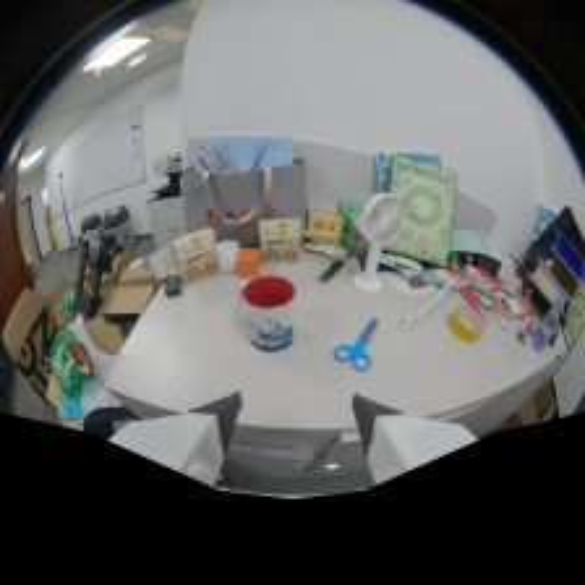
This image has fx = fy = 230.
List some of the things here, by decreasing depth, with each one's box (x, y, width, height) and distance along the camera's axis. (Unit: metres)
1. cardboard box: [97, 285, 60, 34], 1.068 m
2. cardboard box: [86, 324, 39, 31], 0.925 m
3. yellow box: [306, 212, 39, 31], 0.604 m
4. beige box: [259, 219, 41, 45], 0.533 m
5. white mug: [217, 240, 23, 32], 0.520 m
6. gray shopping bag: [183, 159, 123, 89], 0.518 m
7. orange box: [238, 251, 21, 28], 0.503 m
8. beige box: [170, 227, 49, 58], 0.476 m
9. white fan: [353, 193, 49, 99], 0.400 m
10. white mug: [238, 277, 57, 76], 0.392 m
11. yellow tape roll: [452, 306, 34, 36], 0.357 m
12. blue scissors: [334, 319, 45, 52], 0.347 m

